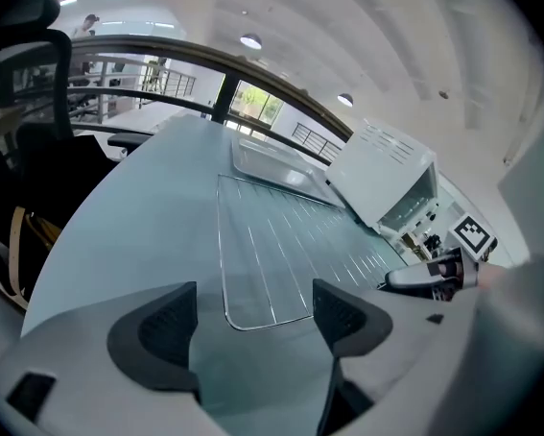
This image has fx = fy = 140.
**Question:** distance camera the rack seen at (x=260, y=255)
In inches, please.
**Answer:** Roughly 6.2 inches.

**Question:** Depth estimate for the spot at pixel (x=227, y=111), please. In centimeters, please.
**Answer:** Roughly 51.2 centimeters.

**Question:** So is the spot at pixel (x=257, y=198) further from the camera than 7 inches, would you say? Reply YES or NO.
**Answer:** YES.

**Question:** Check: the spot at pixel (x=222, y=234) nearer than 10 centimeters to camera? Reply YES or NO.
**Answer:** NO.

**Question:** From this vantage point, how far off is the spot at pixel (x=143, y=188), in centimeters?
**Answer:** Roughly 13.2 centimeters.

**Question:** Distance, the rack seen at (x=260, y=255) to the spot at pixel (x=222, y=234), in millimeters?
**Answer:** Roughly 48 millimeters.

